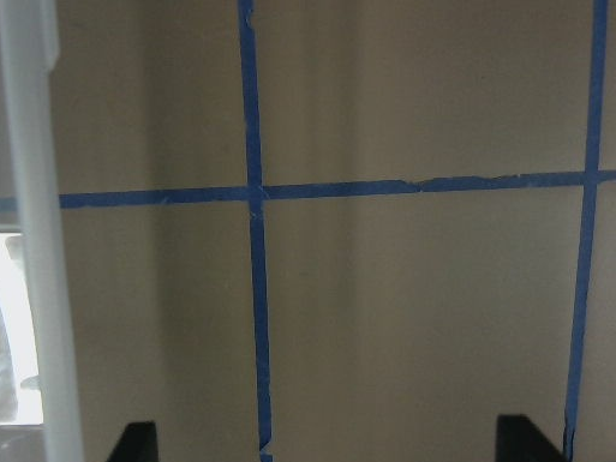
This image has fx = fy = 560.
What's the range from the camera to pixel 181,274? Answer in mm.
392mm
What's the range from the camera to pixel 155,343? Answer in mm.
402mm
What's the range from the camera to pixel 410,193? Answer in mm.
392mm
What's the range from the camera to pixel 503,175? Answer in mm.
394mm
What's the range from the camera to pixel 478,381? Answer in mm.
429mm
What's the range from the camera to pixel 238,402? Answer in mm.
418mm
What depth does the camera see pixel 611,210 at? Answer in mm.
408mm
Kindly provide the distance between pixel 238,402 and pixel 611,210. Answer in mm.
307mm
